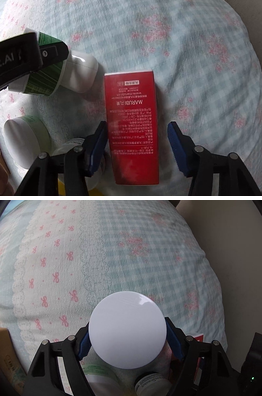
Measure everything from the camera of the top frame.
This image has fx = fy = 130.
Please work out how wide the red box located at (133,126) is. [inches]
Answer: 1.6 inches
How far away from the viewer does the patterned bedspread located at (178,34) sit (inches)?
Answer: 5.4 inches
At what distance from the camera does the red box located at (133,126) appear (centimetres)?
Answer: 9.5 centimetres
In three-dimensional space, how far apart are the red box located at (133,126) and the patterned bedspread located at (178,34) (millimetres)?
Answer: 119 millimetres
